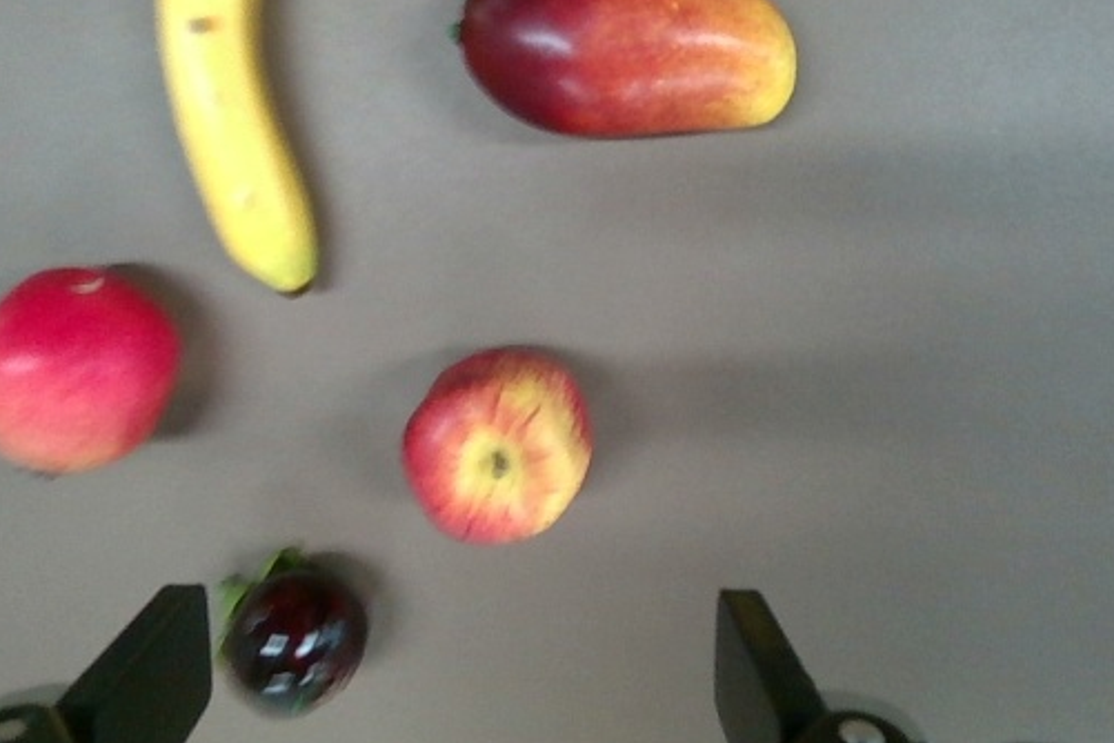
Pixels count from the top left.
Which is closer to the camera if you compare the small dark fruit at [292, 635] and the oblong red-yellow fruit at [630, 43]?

the oblong red-yellow fruit

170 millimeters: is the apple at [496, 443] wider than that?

nope

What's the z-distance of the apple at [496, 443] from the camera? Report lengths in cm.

about 31.4 centimeters

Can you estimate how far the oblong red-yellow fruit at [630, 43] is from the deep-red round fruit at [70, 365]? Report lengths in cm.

about 23.2 centimeters

